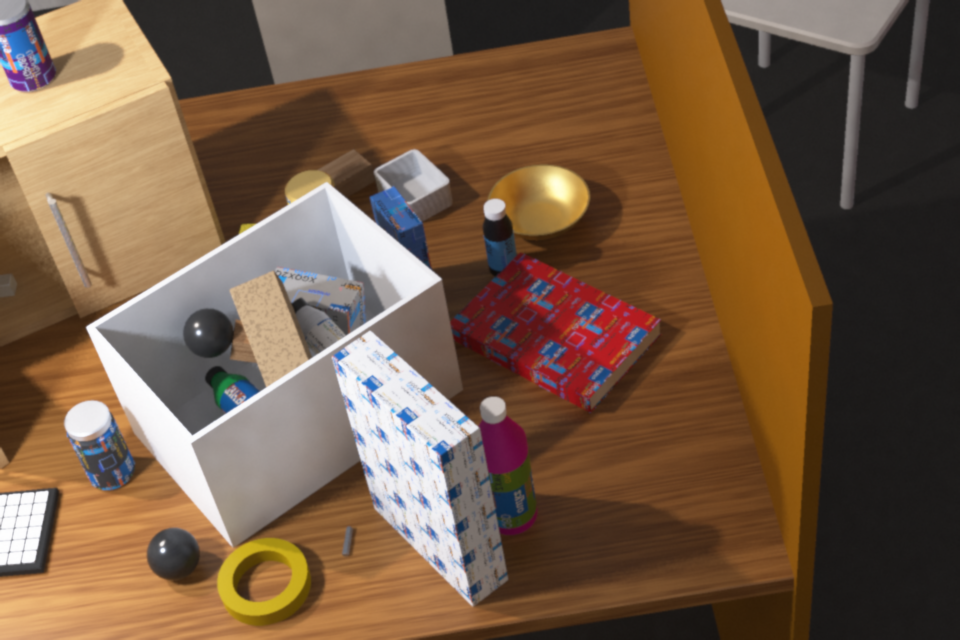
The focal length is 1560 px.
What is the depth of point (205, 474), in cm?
190.2
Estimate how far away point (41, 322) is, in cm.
231.8
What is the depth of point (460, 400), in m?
2.137
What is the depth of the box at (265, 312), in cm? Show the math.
Physical span ≈ 13.1 cm
Edge pixels: (253, 279), (289, 372)
Apparent span = √((289 − 253)² + (372 − 279)²) = 100 px
Depth = focal length × physical span ÷ apparent span = 1560 × 13.1 ÷ 100 = 204.4 cm
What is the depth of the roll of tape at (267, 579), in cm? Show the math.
Physical span ≈ 11.2 cm
Edge pixels: (223, 602), (305, 561)
Apparent span = √((305 − 223)² + (602 − 561)²) = 92 px
Depth = focal length × physical span ÷ apparent span = 1560 × 11.2 ÷ 92 = 189.9 cm
